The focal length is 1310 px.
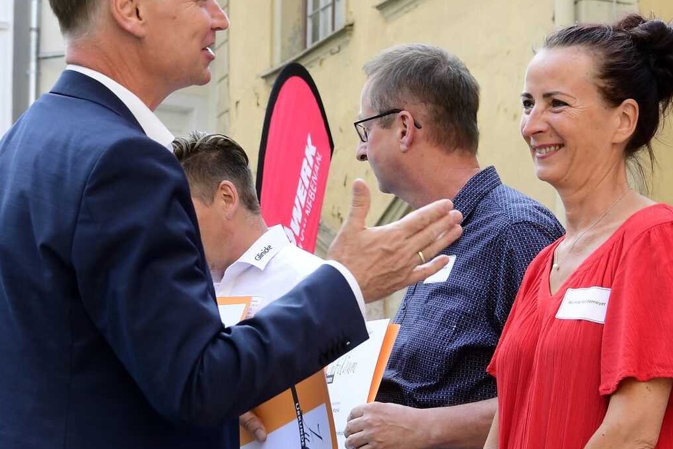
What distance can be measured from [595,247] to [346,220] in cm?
77

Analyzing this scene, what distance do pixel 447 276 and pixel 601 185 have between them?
0.58 m

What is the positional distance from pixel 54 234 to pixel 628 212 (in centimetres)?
135

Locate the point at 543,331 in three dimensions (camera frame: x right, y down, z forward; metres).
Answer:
(0.44, 0.23, 2.81)

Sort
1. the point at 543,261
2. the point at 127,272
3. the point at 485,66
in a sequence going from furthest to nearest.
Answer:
the point at 485,66
the point at 543,261
the point at 127,272

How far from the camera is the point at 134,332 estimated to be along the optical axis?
2.07 metres

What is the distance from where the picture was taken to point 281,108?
17.8 ft

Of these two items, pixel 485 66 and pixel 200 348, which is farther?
pixel 485 66

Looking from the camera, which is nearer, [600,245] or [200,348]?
[200,348]

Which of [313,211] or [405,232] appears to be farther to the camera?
[313,211]

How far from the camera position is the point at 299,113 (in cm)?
544

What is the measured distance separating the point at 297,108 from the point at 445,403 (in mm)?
2373

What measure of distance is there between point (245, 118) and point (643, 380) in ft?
40.1

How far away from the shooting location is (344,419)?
3301 mm

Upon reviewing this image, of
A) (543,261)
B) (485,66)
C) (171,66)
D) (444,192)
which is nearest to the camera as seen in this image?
(171,66)

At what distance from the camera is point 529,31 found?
9678mm

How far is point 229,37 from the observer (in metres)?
15.2

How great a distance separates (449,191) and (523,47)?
6.26 m

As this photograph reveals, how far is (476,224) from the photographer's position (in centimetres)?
349

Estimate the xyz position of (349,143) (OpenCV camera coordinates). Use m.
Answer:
(0.13, -0.77, 12.45)

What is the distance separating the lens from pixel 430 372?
3325 millimetres

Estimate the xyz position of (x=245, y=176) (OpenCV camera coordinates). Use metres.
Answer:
(-0.26, -0.14, 3.73)

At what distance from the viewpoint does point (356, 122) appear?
3.87m
